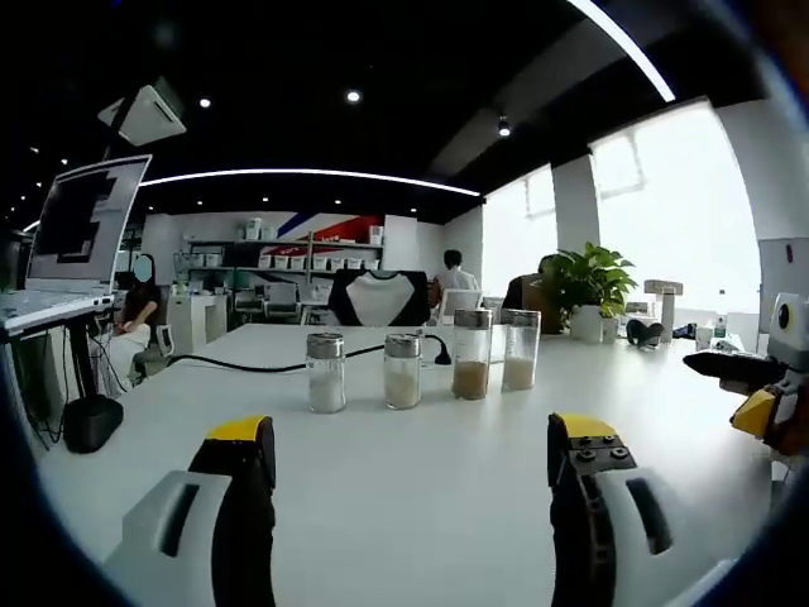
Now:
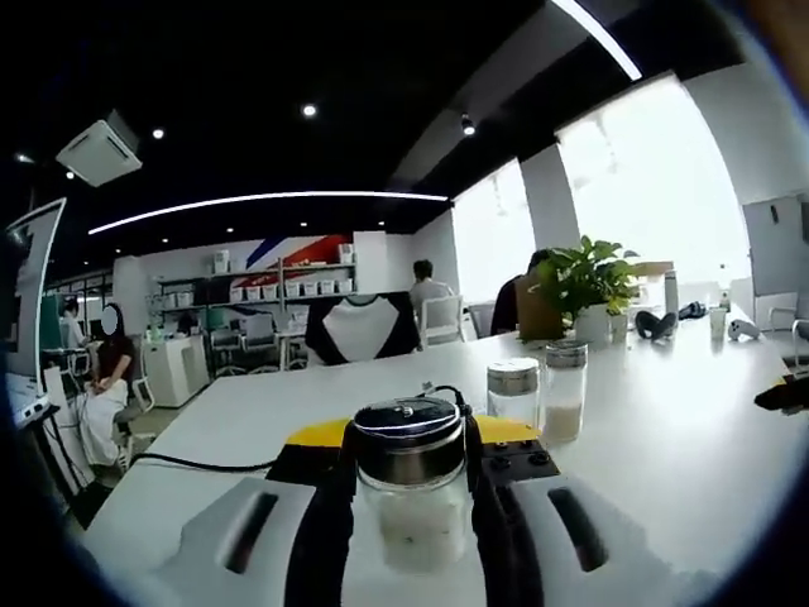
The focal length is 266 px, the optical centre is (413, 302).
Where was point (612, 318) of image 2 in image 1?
[604, 320]
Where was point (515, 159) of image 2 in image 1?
[547, 165]
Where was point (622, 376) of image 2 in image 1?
[593, 363]
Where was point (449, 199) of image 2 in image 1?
[481, 195]
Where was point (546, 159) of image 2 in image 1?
[577, 169]
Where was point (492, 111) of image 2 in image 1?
[529, 116]
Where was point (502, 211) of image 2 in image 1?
[530, 214]
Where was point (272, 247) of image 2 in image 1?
[304, 220]
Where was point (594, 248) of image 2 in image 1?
[594, 254]
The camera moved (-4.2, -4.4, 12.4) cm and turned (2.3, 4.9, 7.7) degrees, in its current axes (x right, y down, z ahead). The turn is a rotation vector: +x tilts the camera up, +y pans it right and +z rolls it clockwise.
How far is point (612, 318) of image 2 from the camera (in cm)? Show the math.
Match in image 1: (604, 320)
Lens distortion: too large to triangulate
Estimated depth ≈ 67.9 cm
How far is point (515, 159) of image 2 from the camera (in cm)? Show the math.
Match in image 1: (547, 165)
Lens distortion: too large to triangulate
Estimated depth ≈ 280.9 cm
